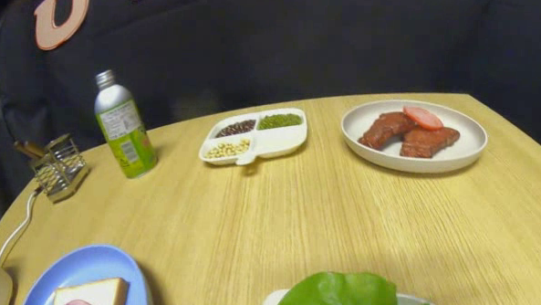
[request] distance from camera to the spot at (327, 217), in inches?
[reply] About 10.6 in
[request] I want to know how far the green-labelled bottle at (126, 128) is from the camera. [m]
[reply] About 0.407 m
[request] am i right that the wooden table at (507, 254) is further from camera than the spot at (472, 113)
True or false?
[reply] False
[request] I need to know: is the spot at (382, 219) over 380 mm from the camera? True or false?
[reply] False
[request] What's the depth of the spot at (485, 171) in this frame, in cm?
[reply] About 30.2 cm
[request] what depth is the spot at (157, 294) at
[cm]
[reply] About 22.1 cm
